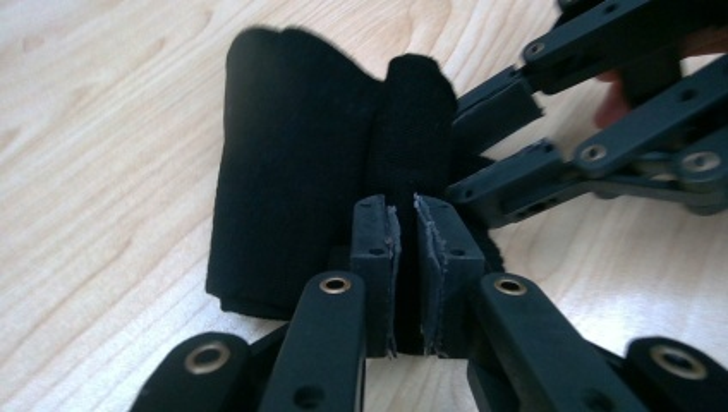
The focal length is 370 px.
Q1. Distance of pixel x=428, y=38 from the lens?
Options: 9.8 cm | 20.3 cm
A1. 20.3 cm

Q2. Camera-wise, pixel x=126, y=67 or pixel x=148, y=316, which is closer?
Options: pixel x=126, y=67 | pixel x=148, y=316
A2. pixel x=148, y=316

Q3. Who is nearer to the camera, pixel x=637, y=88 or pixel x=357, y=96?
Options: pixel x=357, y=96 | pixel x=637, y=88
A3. pixel x=357, y=96

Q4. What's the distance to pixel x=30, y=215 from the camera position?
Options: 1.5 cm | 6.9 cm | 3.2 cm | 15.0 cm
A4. 15.0 cm

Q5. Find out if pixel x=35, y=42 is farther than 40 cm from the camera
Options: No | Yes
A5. No

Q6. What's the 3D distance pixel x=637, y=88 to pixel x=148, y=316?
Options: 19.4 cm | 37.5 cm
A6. 19.4 cm

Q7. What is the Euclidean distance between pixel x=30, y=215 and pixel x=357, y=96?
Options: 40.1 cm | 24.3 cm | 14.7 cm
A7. 14.7 cm

